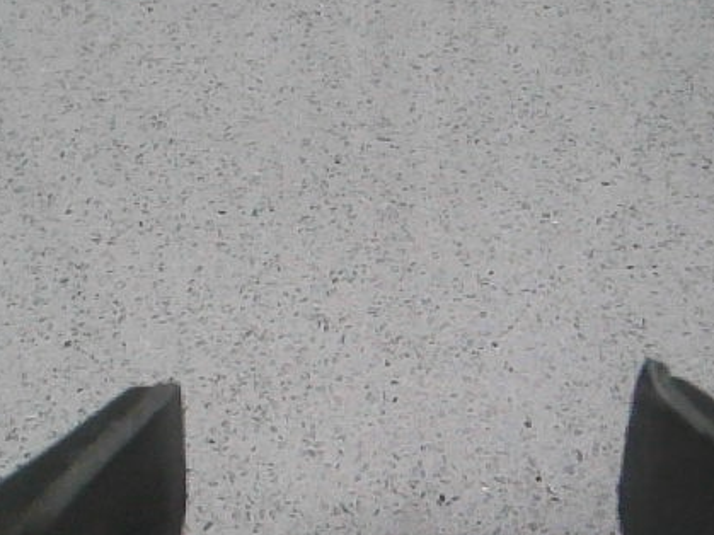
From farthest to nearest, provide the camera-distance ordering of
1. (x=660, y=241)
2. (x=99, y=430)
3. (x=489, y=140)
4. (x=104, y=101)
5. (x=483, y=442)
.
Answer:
(x=104, y=101) → (x=489, y=140) → (x=660, y=241) → (x=483, y=442) → (x=99, y=430)

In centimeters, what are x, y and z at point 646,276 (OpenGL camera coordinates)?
(11.5, -0.4, -32.6)

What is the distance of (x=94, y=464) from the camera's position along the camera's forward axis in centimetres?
9.0

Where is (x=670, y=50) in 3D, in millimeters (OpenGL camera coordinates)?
(152, 106, -398)

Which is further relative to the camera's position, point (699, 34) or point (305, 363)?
point (699, 34)

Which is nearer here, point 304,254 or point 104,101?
point 304,254

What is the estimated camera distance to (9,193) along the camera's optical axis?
372 mm

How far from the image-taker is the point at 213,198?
1.192 ft

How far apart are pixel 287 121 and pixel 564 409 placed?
183 millimetres

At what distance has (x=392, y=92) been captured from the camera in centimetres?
39.3

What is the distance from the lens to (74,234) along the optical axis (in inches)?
14.04

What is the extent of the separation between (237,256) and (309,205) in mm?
38

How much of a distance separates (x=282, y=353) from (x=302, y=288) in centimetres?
2.9

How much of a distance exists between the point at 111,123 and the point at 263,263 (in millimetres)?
111

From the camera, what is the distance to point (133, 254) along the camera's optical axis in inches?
13.74

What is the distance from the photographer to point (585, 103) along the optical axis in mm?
381

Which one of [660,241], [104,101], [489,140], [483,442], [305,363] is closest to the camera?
[483,442]

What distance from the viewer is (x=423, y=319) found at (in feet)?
1.056

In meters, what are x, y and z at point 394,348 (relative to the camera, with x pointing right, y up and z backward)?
(0.014, -0.031, -0.316)

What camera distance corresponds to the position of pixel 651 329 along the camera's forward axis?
1.027ft

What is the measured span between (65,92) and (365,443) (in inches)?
9.09

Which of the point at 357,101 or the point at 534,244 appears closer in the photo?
the point at 534,244

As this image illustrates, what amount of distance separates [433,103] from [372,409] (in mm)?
157
